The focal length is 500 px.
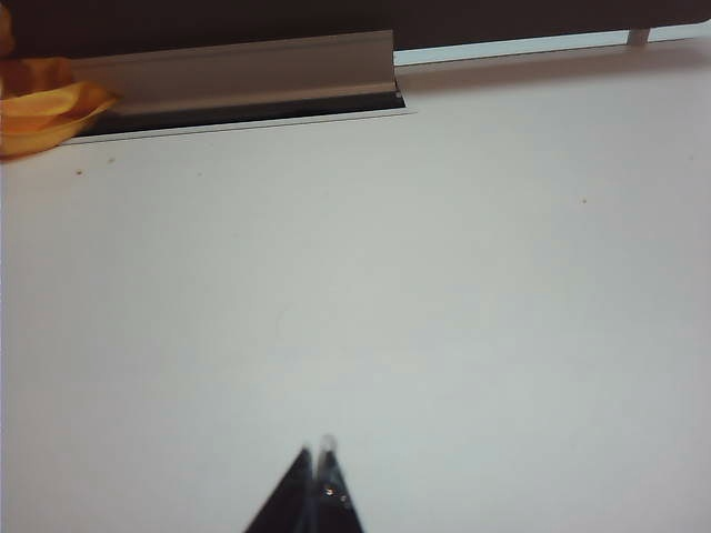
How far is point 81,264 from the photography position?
351 mm

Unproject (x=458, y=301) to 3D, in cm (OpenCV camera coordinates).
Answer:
(5.5, 2.0, 29.5)

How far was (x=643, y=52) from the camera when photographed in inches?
24.50

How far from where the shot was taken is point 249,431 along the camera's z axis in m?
0.23

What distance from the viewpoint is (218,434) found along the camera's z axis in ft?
0.77

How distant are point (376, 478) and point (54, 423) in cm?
16.0

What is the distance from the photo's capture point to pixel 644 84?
21.20 inches

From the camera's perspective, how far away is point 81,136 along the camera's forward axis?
1.763 feet

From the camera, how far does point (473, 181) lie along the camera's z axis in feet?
1.32

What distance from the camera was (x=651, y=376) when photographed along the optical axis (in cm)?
24.4

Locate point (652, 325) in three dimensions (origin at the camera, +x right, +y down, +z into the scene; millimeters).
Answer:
(153, 31, 270)

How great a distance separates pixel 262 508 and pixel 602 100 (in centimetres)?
49.6

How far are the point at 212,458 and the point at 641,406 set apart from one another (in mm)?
195

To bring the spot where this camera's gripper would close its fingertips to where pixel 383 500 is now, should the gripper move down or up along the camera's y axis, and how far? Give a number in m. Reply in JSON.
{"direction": "down", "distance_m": 0.056}

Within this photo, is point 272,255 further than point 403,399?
Yes

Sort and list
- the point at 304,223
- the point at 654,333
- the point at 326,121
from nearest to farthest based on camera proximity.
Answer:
the point at 654,333 → the point at 304,223 → the point at 326,121

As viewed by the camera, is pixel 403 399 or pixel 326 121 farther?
pixel 326 121

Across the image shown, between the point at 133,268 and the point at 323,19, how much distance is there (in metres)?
0.39

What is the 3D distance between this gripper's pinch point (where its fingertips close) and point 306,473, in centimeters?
13.2

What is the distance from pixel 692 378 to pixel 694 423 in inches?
1.08

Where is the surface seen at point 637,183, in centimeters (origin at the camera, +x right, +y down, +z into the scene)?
(20.6, -6.4, 38.4)

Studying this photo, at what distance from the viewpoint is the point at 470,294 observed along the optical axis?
0.980 ft

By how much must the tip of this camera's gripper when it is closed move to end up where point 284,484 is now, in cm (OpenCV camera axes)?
(-2.4, 5.2, 11.6)

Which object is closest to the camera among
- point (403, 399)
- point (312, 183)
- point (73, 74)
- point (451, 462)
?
point (451, 462)

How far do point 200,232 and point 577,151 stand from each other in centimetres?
31.6

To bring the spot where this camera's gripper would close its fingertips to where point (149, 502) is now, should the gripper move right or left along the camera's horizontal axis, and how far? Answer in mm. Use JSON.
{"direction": "left", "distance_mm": 80}

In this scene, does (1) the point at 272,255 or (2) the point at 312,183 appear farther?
(2) the point at 312,183
